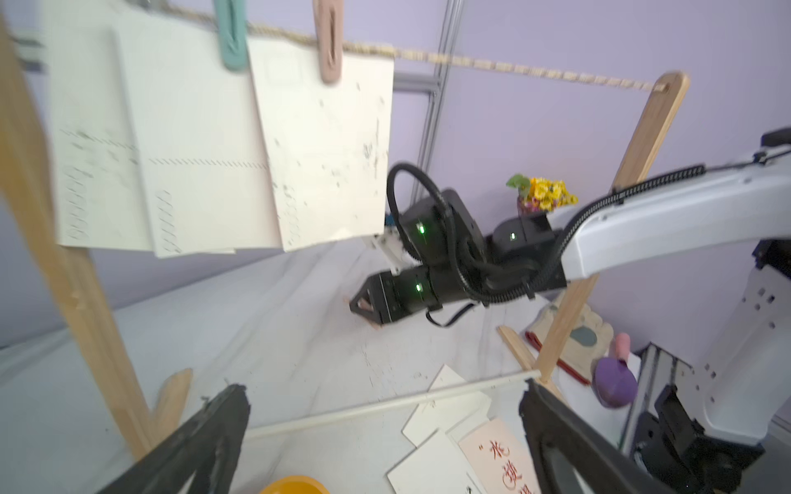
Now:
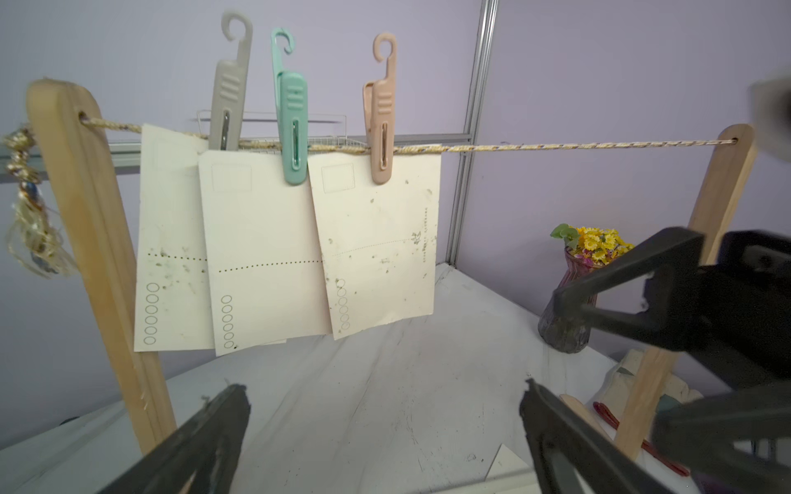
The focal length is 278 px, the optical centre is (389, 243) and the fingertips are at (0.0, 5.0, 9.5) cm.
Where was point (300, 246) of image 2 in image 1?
[243, 146]
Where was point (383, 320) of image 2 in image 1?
[334, 235]
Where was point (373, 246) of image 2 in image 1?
[323, 155]
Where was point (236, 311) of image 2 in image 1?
[176, 211]
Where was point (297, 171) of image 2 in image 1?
[236, 54]
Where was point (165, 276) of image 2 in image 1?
[88, 161]
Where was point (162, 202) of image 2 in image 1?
[73, 69]
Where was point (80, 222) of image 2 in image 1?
out of view
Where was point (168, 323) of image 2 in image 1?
[97, 217]
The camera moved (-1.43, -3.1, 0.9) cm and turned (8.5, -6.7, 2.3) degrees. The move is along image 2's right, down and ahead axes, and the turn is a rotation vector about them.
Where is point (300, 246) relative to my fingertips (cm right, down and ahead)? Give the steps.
Same point in image 1: (243, 146)
Lens distortion: small, but non-square pixels can throw off triangulation
Estimated depth ≈ 19.6 cm
Right of the camera = (x - centre x) · depth / focal length = (300 - 389) · 19.6 / 278 = -6.3 cm
Down from the camera = (y - centre y) · depth / focal length = (246 - 243) · 19.6 / 278 = 0.2 cm
From the fingertips = (right, down, depth) - fingertips = (-6.3, 0.2, 19.6) - (0.0, 5.0, 9.5) = (-6.3, -4.8, 10.1) cm
Would the fingertips close on that exact spot? no
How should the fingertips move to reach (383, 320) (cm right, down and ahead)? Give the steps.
Same point in image 1: (334, 235)
Lens distortion: small, but non-square pixels can throw off triangulation
Estimated depth ≈ 24.5 cm
Right of the camera ≈ -0.5 cm
Down from the camera ≈ 6.4 cm
From the fingertips = (right, down, depth) - fingertips = (-0.5, 6.4, 24.5) - (0.0, 5.0, 9.5) = (-0.5, 1.4, 15.0) cm
Would the fingertips close on that exact spot? no
